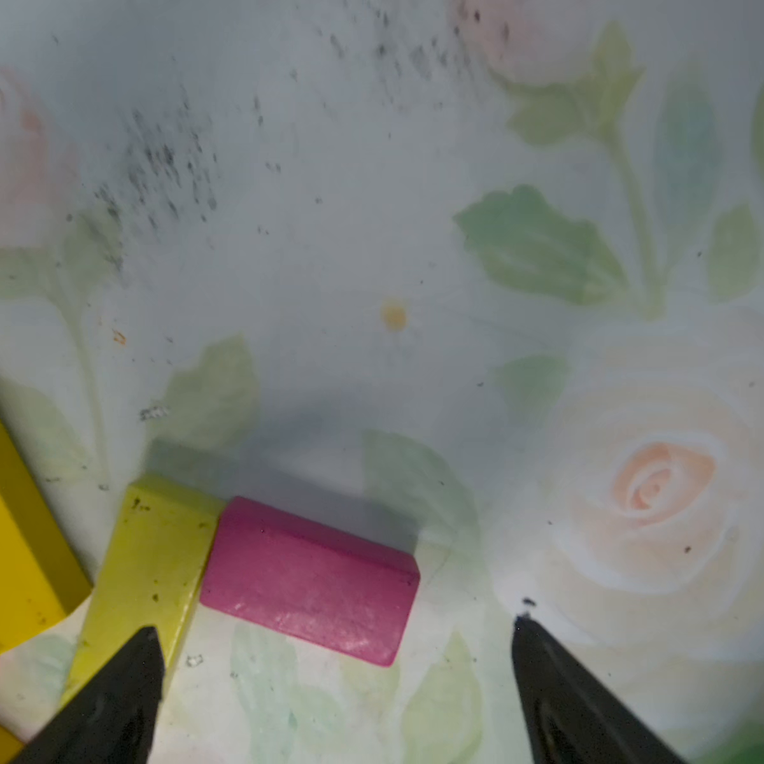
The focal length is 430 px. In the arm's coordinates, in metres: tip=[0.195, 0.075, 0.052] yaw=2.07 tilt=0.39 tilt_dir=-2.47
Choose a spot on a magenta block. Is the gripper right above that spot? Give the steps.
Magenta block: pixel (297, 577)
Where the gripper would land: (332, 573)
Offset right in the picture: about -0.010 m
Offset up in the picture: about -0.001 m
Picture right, in the arm's axes = (cos(yaw), sin(yaw)) = (cos(2.07), sin(2.07)) = (-0.479, 0.878)
Picture up, in the arm's axes = (-sin(yaw), cos(yaw)) = (-0.878, -0.479)
Move = offset right * picture right + offset up * picture up = -0.010 * (-0.479, 0.878) + (-0.001) * (-0.878, -0.479) = (0.006, -0.008) m
Target = tip + move = (0.195, 0.075) + (0.006, -0.008) = (0.201, 0.067) m
Length of the move = sqrt(0.006^2 + (-0.008)^2) = 0.010 m
Lined up (within 0.02 m)? 0.010 < 0.02, so yes
